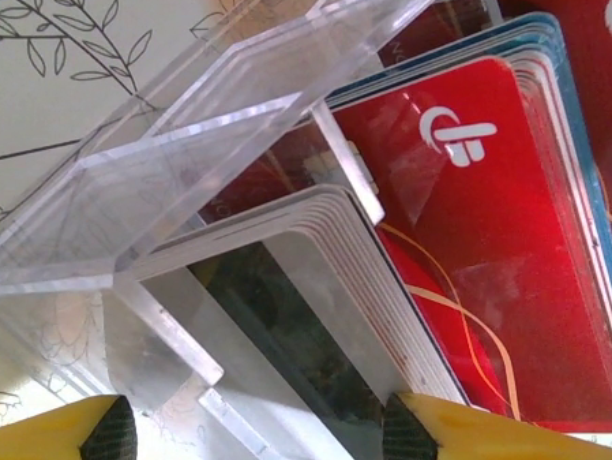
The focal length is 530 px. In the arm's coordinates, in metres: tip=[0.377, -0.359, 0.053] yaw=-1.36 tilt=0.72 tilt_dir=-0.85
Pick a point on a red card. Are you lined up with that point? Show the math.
Red card: at (476, 236)
Going straight down, the gripper lands at: (246, 410)
Offset right in the picture ≈ 0.030 m
Offset up in the picture ≈ 0.032 m
Picture right, in the arm's axes = (cos(yaw), sin(yaw)) = (cos(-1.36), sin(-1.36)) = (0.209, -0.978)
Picture up, in the arm's axes = (-sin(yaw), cos(yaw)) = (0.978, 0.209)
Move = offset right × picture right + offset up × picture up = 0.030 × (0.209, -0.978) + 0.032 × (0.978, 0.209) = (0.038, -0.023) m
Goal = tip + move = (0.377, -0.359) + (0.038, -0.023) = (0.415, -0.382) m
Length of the move = √(0.038² + (-0.023)²) = 0.044 m
Lined up (within 0.02 m)? 0.044 ≥ 0.02, so no
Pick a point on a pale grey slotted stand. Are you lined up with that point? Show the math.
Pale grey slotted stand: at (51, 324)
Going straight down, the gripper lands at: (246, 410)
Offset right in the picture ≈ -0.027 m
Offset up in the picture ≈ 0.017 m
Picture right, in the arm's axes = (cos(yaw), sin(yaw)) = (cos(-1.36), sin(-1.36)) = (0.209, -0.978)
Picture up, in the arm's axes = (-sin(yaw), cos(yaw)) = (0.978, 0.209)
Move = offset right × picture right + offset up × picture up = -0.027 × (0.209, -0.978) + 0.017 × (0.978, 0.209) = (0.011, 0.030) m
Goal = tip + move = (0.377, -0.359) + (0.011, 0.030) = (0.388, -0.329) m
Length of the move = √(0.011² + 0.030²) = 0.032 m
Lined up (within 0.02 m)? 0.032 ≥ 0.02, so no
